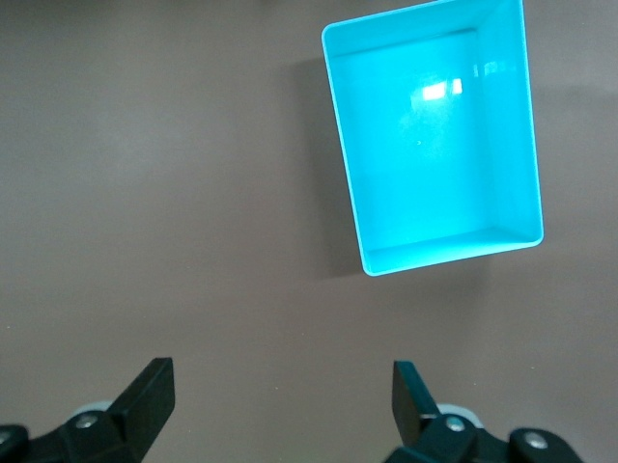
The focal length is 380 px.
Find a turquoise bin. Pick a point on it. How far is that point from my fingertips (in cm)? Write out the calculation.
Where the fingertips would meet: pixel (286, 368), depth ≈ 16.4 cm
Turquoise bin: pixel (430, 81), depth ≈ 54.9 cm
Ahead = object depth − fingertip depth = 54.9 − 16.4 = 38.5 cm
Right of the fingertips ≈ 18.6 cm
Down from the fingertips ≈ -28.4 cm
Straight-line distance = √(ahead² + right² + down²) = √(38.5² + 18.6² + (-28.4)²) = 51.3 cm
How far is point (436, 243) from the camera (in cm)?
56.3
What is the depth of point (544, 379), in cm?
63.1
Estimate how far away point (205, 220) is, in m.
0.594
